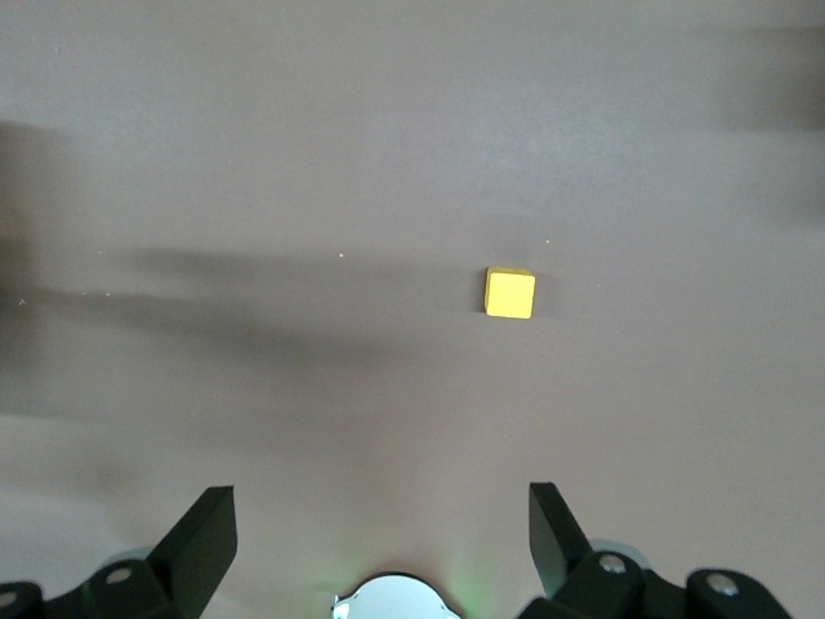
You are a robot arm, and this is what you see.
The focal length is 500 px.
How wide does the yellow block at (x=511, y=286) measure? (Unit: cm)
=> 5.1 centimetres.
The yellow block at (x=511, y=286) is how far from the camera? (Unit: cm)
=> 55.3 centimetres.
